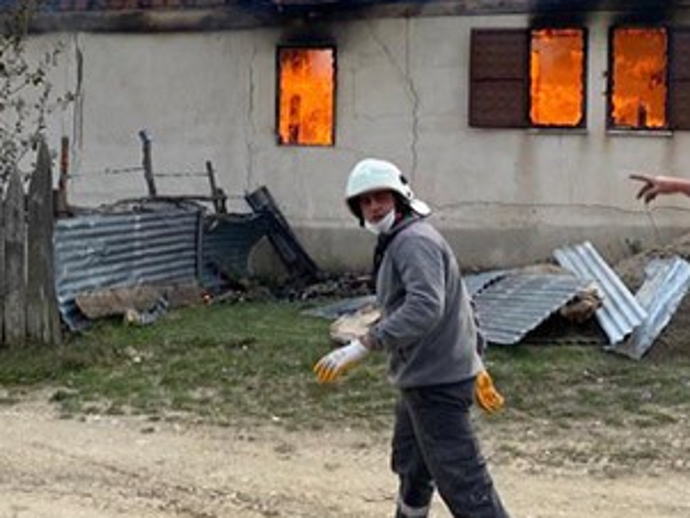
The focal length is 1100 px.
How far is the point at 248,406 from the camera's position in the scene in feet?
28.5

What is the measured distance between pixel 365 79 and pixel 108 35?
3.73m

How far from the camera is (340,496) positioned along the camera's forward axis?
6.47 meters

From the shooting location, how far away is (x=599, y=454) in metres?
7.42

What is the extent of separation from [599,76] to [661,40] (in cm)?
79

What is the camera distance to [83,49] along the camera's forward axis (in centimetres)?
1514

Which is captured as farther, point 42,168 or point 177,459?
point 42,168

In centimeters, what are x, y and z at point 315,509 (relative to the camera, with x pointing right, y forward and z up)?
(-17, 619, -138)

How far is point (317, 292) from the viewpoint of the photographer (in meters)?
13.5

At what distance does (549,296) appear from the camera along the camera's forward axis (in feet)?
34.6

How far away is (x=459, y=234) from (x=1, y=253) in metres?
6.07

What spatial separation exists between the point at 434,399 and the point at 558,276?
6844mm

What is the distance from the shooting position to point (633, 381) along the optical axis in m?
9.15

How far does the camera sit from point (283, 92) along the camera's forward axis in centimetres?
1461

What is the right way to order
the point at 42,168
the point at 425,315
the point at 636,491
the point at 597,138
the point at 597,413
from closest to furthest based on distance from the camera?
1. the point at 425,315
2. the point at 636,491
3. the point at 597,413
4. the point at 42,168
5. the point at 597,138

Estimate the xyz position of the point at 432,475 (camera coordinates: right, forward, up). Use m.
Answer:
(0.35, 4.67, -0.89)

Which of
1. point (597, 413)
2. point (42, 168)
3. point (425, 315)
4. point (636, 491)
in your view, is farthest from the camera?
point (42, 168)

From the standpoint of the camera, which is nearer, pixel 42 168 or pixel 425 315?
pixel 425 315

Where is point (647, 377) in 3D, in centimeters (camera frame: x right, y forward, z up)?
(241, 926, -94)

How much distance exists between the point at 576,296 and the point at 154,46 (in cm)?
727

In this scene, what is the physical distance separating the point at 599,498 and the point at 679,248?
602 centimetres

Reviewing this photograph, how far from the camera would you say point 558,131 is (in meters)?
13.5
